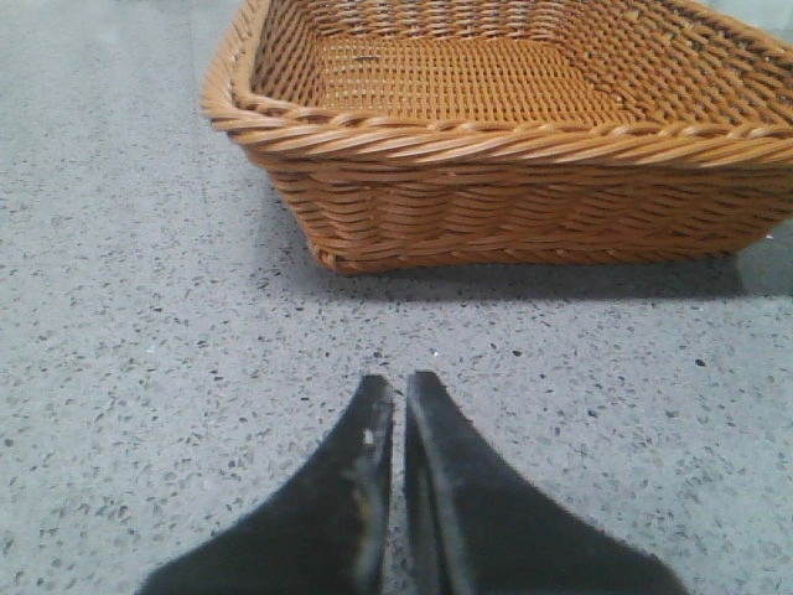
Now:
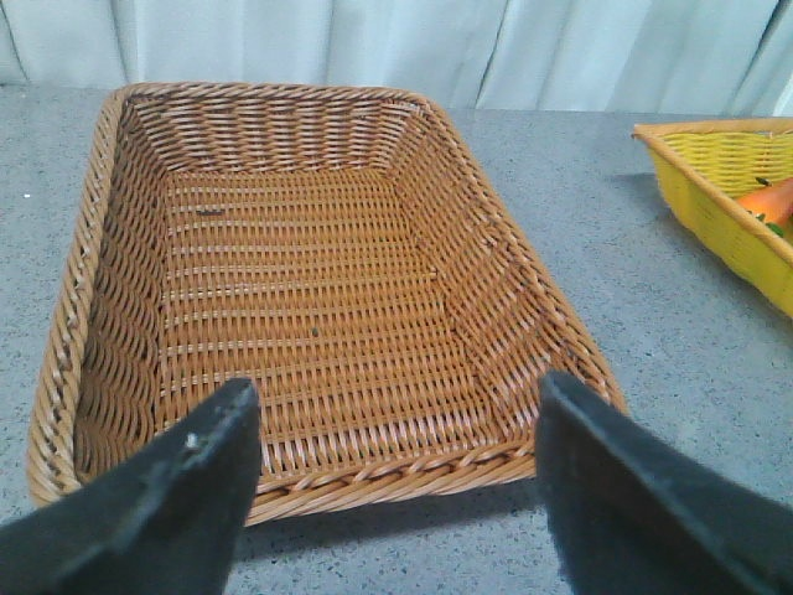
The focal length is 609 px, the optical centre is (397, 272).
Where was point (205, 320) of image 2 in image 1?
hidden
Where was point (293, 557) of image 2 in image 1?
[485, 304]
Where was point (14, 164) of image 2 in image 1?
[177, 37]
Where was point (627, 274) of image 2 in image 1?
out of view
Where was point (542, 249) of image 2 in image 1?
hidden
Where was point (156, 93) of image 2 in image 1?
out of view
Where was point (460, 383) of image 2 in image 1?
hidden
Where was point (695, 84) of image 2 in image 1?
out of view
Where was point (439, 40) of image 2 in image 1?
out of view
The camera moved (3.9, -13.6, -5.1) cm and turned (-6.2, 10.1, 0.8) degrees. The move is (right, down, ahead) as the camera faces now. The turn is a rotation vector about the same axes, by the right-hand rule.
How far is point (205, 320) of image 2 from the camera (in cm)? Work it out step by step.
Match in image 1: hidden, so can't triangulate
Depth: about 34.4 cm
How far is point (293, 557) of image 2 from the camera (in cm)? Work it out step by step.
Match in image 1: (485, 304)
Lens distortion: small
Corrected for the turn = (485, 304) rotated by (6.2, -10.1, -0.8) degrees = (377, 237)
Disparity in y = 237 - 557 = -320 px
Pixels from centre = 237 - 272 = -35 px
Depth = (focal length * move down - pixels from centre * move ahead) / disparity = (609 * (-13.6) - (-35) * (-5.1)) / (-320) = (-8282.4 - 178.5) / (-320) = -8460.9 / (-320) = 26.4 cm
